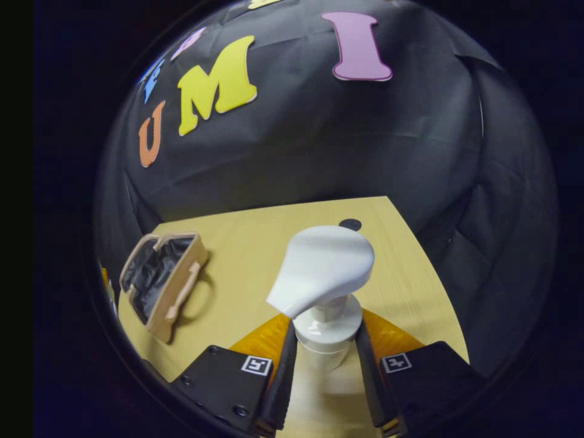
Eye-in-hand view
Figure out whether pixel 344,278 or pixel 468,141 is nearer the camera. pixel 344,278
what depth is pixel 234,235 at ~0.552 m
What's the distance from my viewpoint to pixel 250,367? ~0.062 m
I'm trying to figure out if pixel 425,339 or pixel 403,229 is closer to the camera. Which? pixel 425,339
